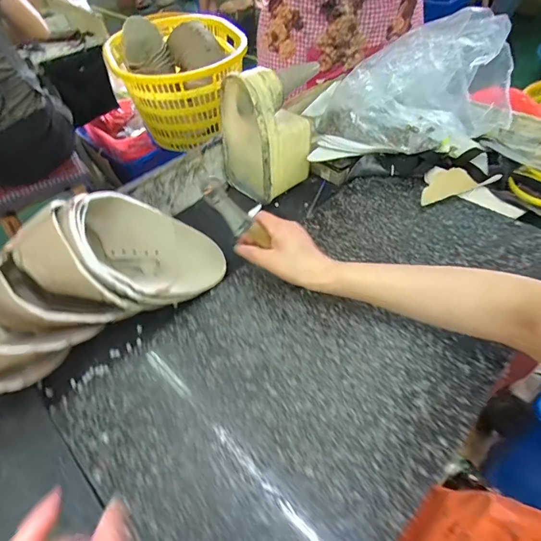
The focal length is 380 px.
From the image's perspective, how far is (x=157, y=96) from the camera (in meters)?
1.17

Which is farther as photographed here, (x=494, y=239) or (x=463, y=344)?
(x=494, y=239)

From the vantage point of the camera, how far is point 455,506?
44.2 centimetres

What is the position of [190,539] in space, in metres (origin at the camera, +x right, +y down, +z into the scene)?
(-0.074, 0.246, 0.346)

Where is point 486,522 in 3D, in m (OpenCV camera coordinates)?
(0.240, 0.280, 0.421)

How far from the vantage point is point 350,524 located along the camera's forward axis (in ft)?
1.13

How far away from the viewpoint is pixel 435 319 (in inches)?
16.20

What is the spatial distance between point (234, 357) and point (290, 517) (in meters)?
0.18

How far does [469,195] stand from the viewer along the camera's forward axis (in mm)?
603

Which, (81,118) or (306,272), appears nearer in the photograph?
(306,272)

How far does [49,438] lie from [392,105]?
676mm

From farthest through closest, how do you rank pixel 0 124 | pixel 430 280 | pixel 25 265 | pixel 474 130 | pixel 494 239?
pixel 0 124, pixel 474 130, pixel 494 239, pixel 25 265, pixel 430 280

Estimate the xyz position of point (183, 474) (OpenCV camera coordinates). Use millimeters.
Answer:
(-88, 207, 384)

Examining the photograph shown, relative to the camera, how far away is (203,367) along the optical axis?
46.1 centimetres

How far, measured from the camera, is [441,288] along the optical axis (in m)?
0.40

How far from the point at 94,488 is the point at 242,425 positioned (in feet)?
0.52

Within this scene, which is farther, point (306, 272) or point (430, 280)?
point (306, 272)

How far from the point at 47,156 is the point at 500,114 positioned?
3.801ft

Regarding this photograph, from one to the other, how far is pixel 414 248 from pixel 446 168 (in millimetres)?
190

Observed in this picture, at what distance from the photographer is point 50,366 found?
45.5cm

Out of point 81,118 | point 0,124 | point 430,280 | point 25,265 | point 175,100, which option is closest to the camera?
point 430,280

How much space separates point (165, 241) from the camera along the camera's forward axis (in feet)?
1.89

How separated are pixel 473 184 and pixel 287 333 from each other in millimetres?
406
